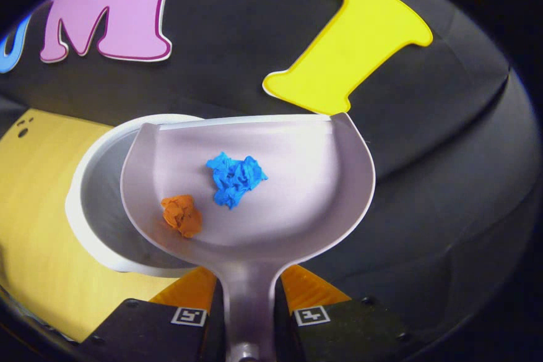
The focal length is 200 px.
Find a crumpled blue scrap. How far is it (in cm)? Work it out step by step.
Pixel: (235, 179)
Opposite edges: (216, 188), (252, 157)
Size in pixels = √((252 - 216)² + (188 - 157)²) = 48 px
Physical size ≈ 4.1 cm
Distance = focal length × physical size / size in pixels = 200 × 4.1 / 48 = 17.1 cm
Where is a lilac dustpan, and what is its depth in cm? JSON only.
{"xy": [283, 150], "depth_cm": 17.3}
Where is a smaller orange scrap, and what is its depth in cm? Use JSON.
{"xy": [181, 215], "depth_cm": 15.2}
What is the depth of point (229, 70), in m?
0.298
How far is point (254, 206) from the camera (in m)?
0.155
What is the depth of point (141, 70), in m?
0.300
